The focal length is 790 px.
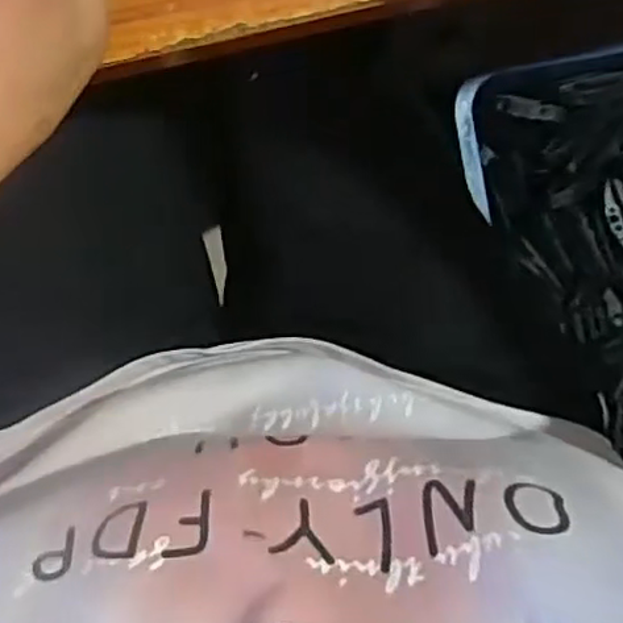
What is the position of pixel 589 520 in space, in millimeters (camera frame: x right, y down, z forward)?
(79, 59, 268)

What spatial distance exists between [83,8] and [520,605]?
0.776 feet

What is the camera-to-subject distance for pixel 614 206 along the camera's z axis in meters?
0.730

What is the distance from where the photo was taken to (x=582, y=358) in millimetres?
746

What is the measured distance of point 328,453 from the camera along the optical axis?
305 millimetres

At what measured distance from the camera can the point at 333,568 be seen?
0.266 metres

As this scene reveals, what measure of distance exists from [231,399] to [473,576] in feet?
0.482

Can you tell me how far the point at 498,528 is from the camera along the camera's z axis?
0.270m

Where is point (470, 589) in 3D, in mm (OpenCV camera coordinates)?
(43, 77, 259)

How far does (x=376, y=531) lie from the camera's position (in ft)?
0.908

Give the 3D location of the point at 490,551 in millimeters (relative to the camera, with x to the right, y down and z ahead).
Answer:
(50, 68, 265)

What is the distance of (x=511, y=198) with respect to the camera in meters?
0.731

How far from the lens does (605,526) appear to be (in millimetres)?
267

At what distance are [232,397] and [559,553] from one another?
162 mm

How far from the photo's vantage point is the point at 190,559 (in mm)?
259
